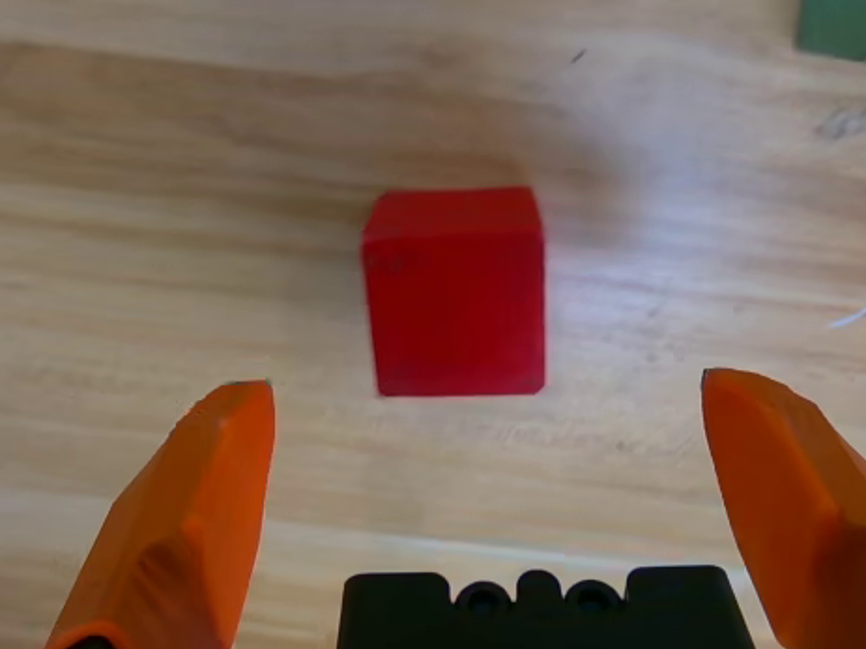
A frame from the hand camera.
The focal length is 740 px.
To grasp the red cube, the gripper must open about 1.5 in.
